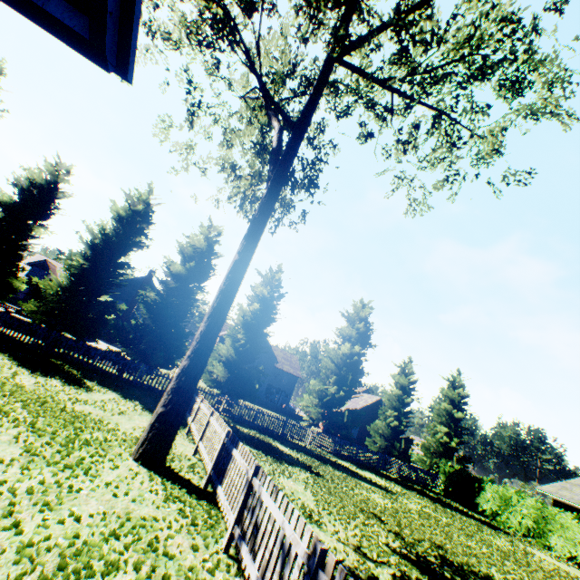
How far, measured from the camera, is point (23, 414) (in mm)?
7066

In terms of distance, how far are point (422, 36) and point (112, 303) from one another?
20805 millimetres

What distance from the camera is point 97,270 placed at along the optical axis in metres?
18.9

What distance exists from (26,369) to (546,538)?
32.0 metres

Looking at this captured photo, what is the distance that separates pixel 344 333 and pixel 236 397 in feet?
36.8

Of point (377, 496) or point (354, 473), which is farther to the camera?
point (354, 473)

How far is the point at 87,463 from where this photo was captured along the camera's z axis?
6.02 metres

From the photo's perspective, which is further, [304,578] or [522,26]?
[522,26]

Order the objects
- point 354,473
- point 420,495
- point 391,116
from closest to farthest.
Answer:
point 391,116, point 354,473, point 420,495

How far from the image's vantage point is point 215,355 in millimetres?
22469

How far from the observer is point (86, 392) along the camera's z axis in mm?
11383

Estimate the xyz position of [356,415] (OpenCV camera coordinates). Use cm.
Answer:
(594, 1119, 2586)

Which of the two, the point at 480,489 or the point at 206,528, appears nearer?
the point at 206,528

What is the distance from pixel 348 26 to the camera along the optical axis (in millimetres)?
9180

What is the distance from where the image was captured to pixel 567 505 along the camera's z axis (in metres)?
21.9

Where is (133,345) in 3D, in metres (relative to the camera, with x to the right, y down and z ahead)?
(-10.10, 3.60, 18.73)

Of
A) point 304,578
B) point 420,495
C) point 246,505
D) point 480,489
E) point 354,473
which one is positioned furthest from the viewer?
point 480,489

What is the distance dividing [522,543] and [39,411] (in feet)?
87.2

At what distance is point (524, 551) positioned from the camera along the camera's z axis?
16062mm

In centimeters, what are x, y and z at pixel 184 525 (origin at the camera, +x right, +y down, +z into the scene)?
(-198, 440, 543)

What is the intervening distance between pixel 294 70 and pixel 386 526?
18980mm

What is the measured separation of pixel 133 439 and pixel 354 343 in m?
20.7

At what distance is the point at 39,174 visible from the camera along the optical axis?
56.3ft
